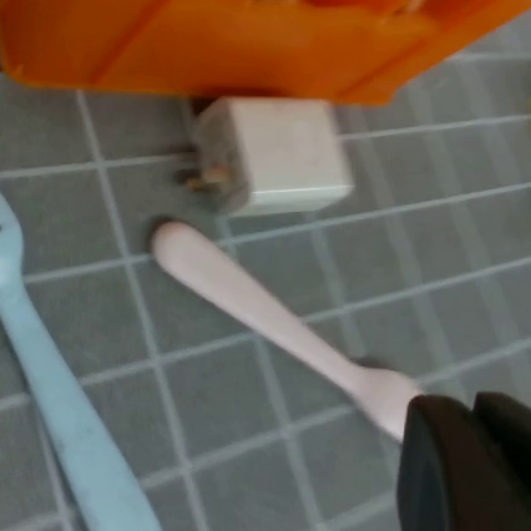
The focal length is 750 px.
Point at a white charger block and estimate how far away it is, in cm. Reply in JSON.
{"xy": [276, 151], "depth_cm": 31.8}
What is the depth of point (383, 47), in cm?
32.6
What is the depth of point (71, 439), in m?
0.263
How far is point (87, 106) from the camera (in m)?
0.315
